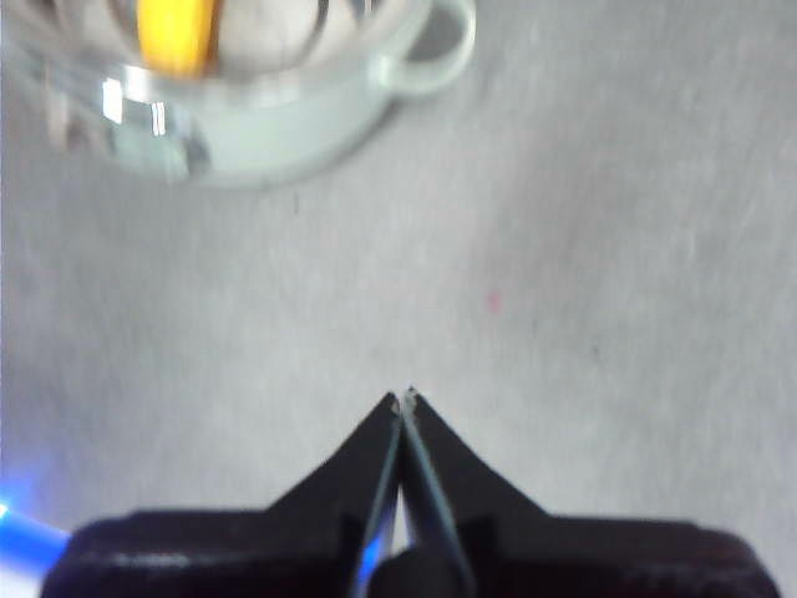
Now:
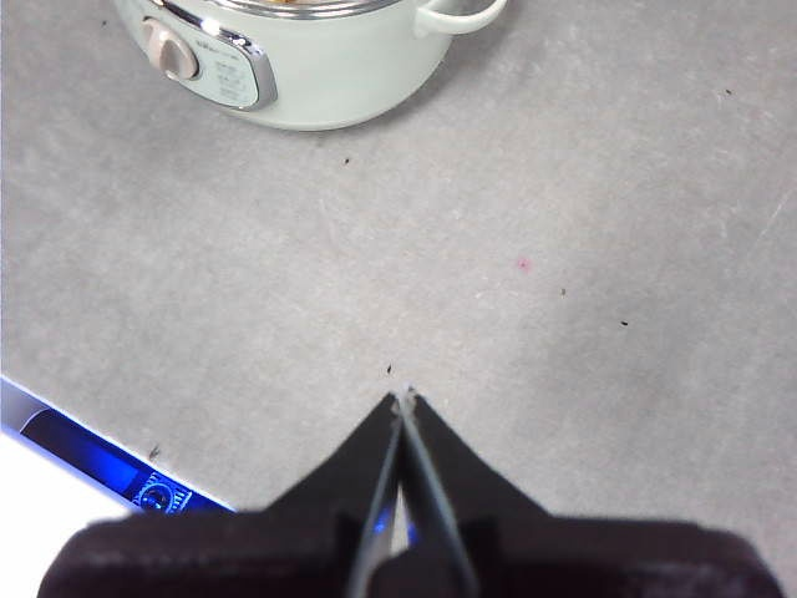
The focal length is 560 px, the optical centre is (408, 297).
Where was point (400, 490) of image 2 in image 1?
on the gripper
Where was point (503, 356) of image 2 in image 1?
[478, 400]
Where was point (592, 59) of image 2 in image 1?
[555, 68]
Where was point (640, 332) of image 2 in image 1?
[612, 361]
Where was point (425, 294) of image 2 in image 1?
[395, 342]
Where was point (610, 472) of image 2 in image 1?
[587, 506]
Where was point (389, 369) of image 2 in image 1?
hidden
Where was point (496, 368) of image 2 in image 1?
[471, 412]
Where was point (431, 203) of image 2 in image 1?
[396, 243]
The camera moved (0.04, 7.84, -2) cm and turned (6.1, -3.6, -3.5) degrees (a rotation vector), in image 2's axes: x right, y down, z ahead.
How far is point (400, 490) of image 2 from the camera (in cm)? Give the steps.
In image 1: it moves with the camera, so can't triangulate
Depth ≈ 12.2 cm
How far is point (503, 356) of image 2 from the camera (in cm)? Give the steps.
In image 1: (478, 400)
Lens distortion: small
Corrected for the turn = (478, 400) rotated by (-6.1, 3.6, 3.5) degrees = (508, 470)
Parallax in y = 470 - 356 = 114 px
Pixels from centre = 470 - 297 = 173 px
Depth = (focal length · move down - pixels from centre · move ahead) / parallax = (560 · 7.84 - 173 · (-2)) / 114 = (4390.4 - (-346)) / 114 = 4736.4 / 114 = 41.5 cm
